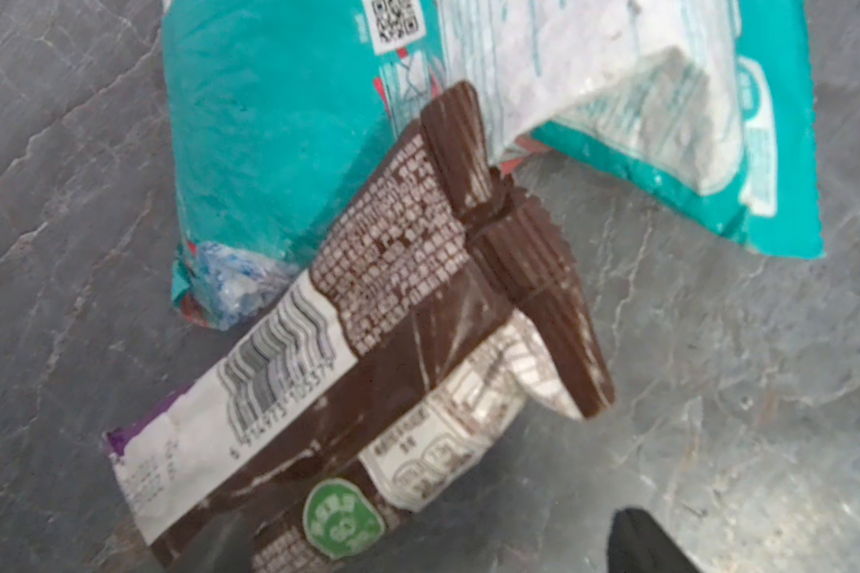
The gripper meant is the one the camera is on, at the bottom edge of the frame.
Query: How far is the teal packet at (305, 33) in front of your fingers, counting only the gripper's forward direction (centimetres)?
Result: Approximately 6.4 cm.
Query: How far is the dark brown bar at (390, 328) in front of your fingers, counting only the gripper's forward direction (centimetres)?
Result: Approximately 1.8 cm.
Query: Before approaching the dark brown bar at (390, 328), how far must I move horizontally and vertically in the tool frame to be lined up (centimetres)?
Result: Left 0.4 cm; up 3.1 cm.
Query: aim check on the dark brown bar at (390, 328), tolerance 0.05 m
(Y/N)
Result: Y.
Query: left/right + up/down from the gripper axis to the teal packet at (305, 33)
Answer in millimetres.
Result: Left 23 mm; up 71 mm.
